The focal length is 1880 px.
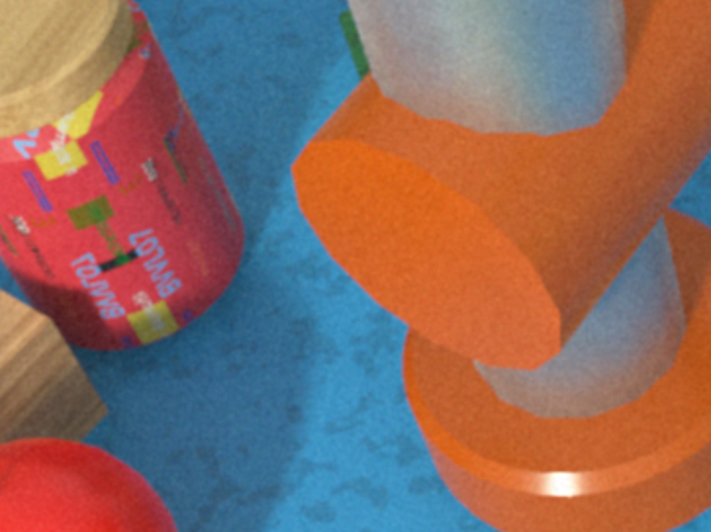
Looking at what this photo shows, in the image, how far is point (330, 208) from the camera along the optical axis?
1.476 ft

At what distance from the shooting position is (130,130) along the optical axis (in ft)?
1.76

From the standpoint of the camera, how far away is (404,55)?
399mm

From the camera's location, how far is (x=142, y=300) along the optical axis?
1.892 feet

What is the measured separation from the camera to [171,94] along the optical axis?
556 millimetres

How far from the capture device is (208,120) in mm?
658

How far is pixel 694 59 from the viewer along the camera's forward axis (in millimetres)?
435
